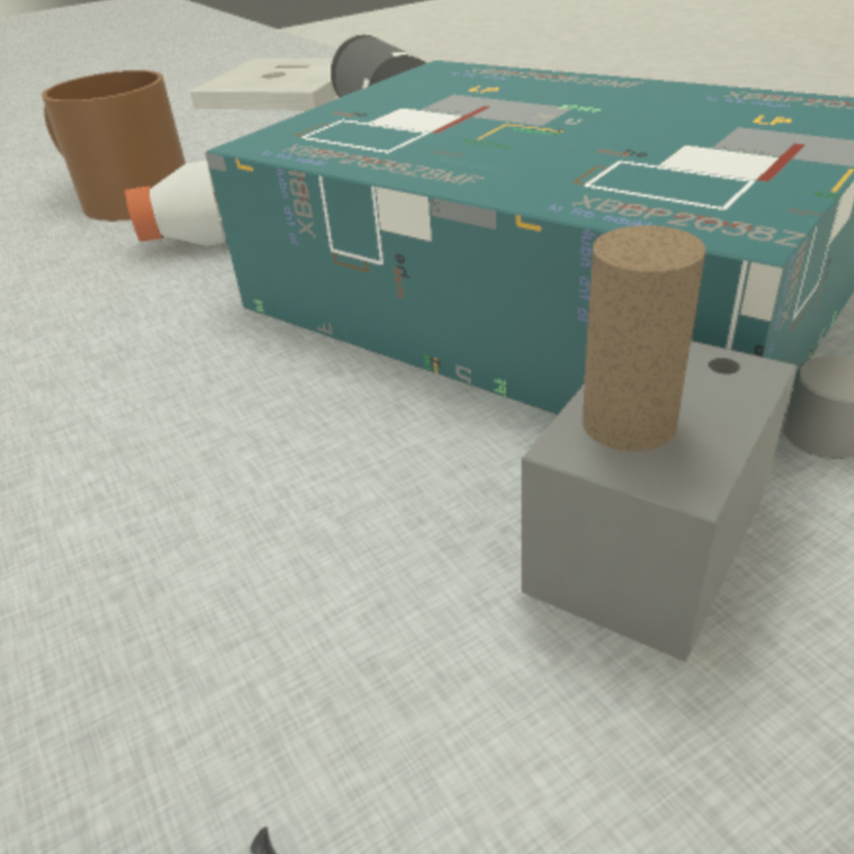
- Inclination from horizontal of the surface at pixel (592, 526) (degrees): 90
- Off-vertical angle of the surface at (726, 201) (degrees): 90
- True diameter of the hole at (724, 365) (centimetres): 0.9
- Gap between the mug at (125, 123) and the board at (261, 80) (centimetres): 18.0
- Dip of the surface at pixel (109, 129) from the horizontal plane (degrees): 90
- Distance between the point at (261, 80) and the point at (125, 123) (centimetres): 28.9
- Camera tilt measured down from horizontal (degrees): 37
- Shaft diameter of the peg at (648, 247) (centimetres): 2.6
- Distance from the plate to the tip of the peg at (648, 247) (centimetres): 5.2
